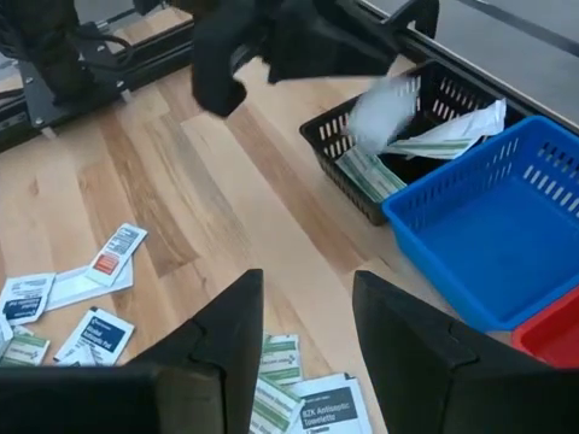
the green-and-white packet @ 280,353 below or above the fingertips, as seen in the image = below
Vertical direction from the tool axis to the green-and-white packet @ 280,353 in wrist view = down
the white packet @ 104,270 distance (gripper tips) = 299 mm
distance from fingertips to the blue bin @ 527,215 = 285 mm
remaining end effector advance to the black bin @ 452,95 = 285 mm
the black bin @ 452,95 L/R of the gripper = right
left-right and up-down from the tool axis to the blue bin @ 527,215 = 196 mm right, 53 mm down
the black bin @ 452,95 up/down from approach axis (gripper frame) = 34 mm up
